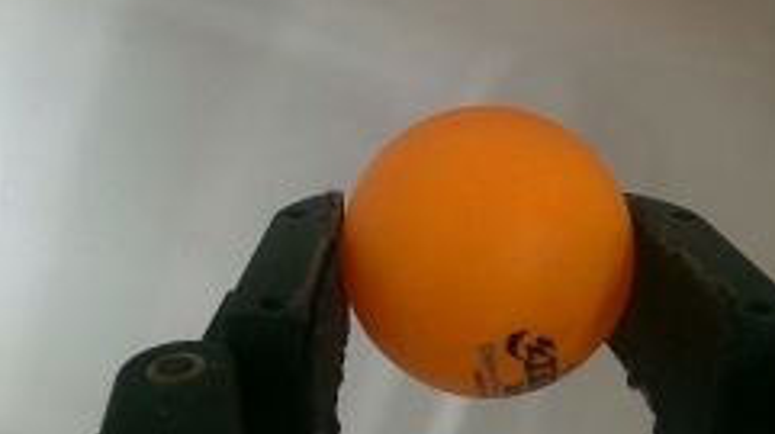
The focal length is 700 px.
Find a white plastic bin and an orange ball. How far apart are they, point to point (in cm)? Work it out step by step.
White plastic bin: at (101, 27), depth ≈ 20.8 cm
Orange ball: at (490, 236), depth ≈ 7.6 cm
Offset across the image ≈ 11.8 cm
Depth offset = 20.8 - 7.6 = 13.2 cm
Distance = sqrt(offset across the image^2 + depth offset^2) = sqrt(11.8^2 + 13.2^2) = 17.7 cm
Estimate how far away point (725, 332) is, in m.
0.066
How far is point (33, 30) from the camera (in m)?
0.209
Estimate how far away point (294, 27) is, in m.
0.200
